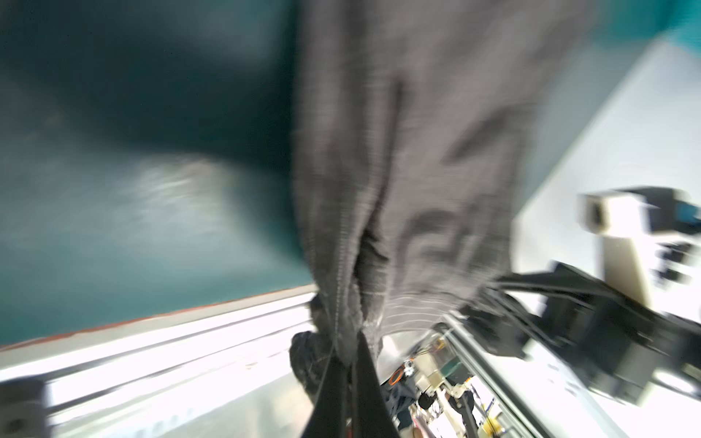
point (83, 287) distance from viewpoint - 10.3 centimeters.
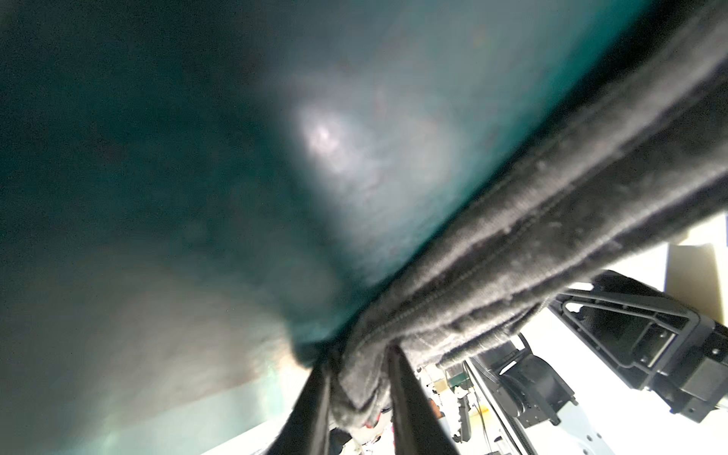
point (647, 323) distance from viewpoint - 20.7 centimeters.
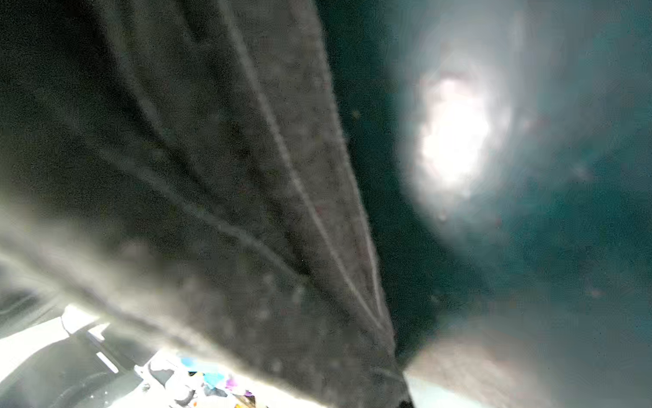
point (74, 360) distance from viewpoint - 34.4 centimeters.
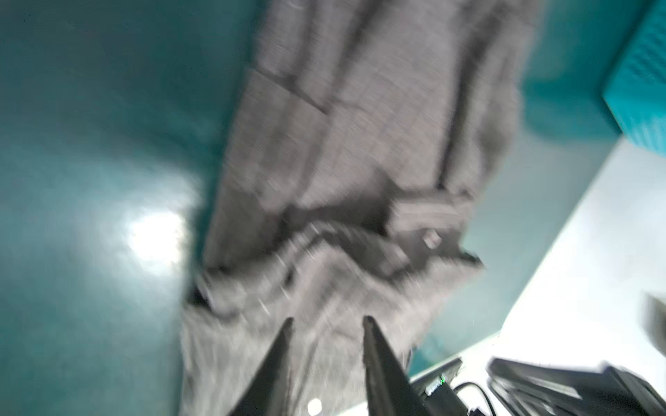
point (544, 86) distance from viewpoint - 23.1 centimeters.
